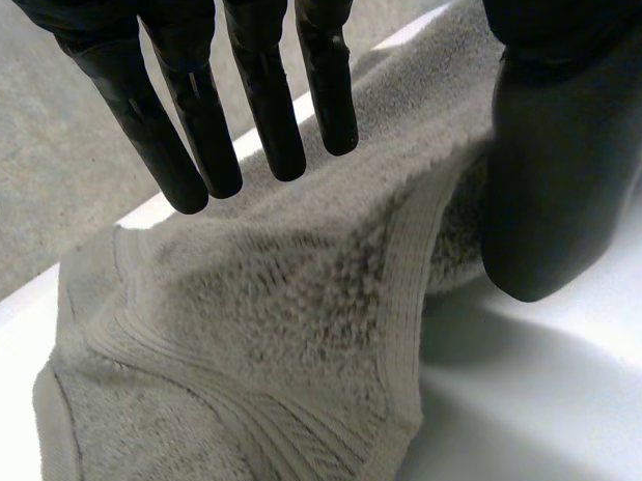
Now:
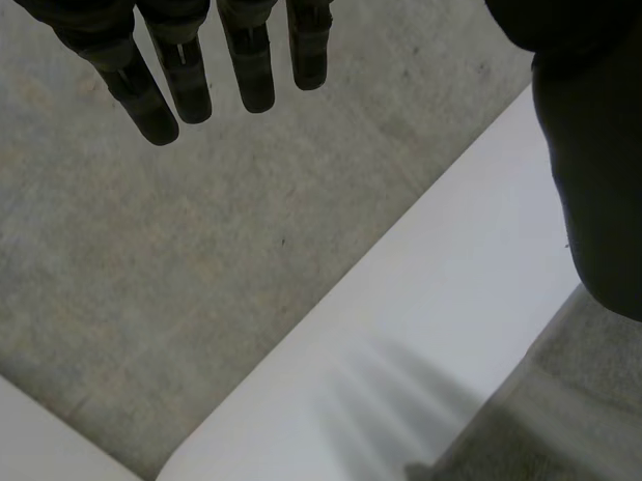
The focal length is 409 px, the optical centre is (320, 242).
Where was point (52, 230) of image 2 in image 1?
out of view
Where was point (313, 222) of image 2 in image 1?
[39, 191]
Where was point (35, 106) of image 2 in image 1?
out of view
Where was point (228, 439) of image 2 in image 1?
out of view
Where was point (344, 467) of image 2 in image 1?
out of view
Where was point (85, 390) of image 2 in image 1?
out of view
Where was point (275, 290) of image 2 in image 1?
out of view
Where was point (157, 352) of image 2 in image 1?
out of view
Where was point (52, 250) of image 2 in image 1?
out of view
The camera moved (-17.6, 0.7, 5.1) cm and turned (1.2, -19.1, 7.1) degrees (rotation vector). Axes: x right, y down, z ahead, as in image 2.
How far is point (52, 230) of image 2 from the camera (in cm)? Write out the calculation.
In image 1: out of view, so can't triangulate
Depth ≈ 49.3 cm
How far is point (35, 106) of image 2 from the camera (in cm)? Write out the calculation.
In image 1: out of view, so can't triangulate
Depth ≈ 47.7 cm
